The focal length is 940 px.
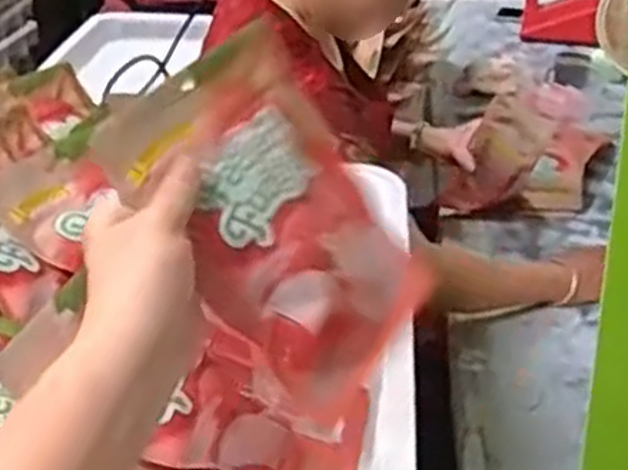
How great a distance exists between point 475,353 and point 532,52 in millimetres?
1045

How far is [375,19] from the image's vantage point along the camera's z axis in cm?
101.4

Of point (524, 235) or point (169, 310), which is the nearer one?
point (169, 310)

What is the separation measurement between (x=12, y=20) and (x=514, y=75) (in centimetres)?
141.5

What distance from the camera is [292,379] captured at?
0.54 metres

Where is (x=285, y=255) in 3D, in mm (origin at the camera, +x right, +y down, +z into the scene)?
(-16, 12, 547)

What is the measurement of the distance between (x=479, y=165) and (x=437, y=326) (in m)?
0.23

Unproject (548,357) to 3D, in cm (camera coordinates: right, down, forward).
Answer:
(25.4, 13.4, 100.6)

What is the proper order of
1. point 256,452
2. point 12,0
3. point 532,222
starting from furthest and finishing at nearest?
1. point 12,0
2. point 532,222
3. point 256,452

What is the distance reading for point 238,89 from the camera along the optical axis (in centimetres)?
57.9

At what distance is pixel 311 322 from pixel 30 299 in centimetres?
18.1

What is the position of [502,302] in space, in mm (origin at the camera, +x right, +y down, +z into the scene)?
(221, 79, 1091)

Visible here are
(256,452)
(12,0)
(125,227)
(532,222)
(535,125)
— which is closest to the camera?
(125,227)

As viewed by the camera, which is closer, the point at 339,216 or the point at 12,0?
the point at 339,216

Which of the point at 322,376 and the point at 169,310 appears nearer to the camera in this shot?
the point at 169,310

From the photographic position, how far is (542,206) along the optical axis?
1.29 m

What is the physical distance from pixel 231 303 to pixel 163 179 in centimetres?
7.8

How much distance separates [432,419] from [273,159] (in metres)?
0.56

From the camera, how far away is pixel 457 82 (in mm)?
1719

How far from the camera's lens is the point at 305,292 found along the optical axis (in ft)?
1.83

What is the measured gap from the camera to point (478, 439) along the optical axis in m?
0.90

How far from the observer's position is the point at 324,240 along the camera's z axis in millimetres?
568

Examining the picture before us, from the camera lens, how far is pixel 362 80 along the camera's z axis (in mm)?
1170
